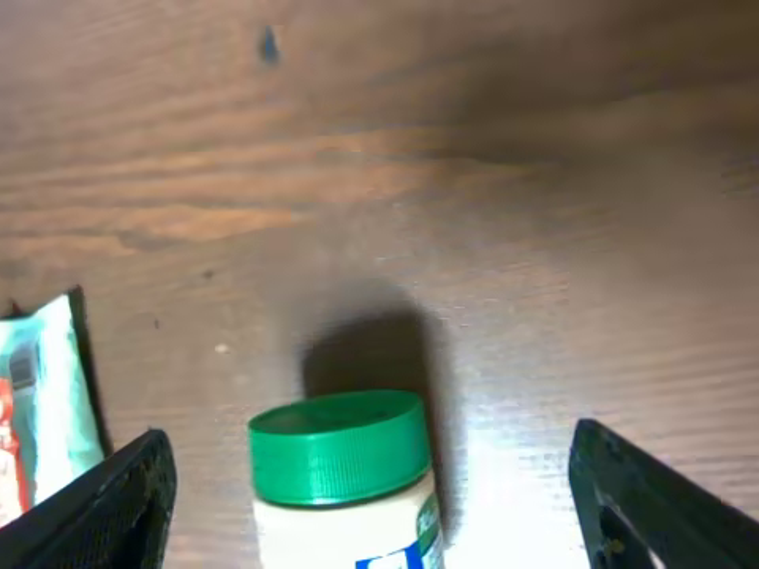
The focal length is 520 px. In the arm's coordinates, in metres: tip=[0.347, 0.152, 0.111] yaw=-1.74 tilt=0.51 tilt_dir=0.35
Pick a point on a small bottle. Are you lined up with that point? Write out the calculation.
Small bottle: at (347, 514)
Where the gripper would land: (444, 369)
Gap right in the picture ≈ -0.018 m
Gap up in the picture ≈ -0.031 m
Picture right, in the arm's axes = (cos(yaw), sin(yaw)) = (cos(-1.74), sin(-1.74)) = (-0.168, -0.986)
Picture up, in the arm's axes = (-sin(yaw), cos(yaw)) = (0.986, -0.168)
Move = gap right × picture right + gap up × picture up = -0.018 × (-0.168, -0.986) + (-0.031) × (0.986, -0.168) = (-0.028, 0.023) m
Goal = tip + move = (0.347, 0.152) + (-0.028, 0.023) = (0.319, 0.175) m
Distance to move = √((-0.028)² + 0.023²) = 0.036 m
Lined up (within 0.02 m)? 0.036 ≥ 0.02, so no
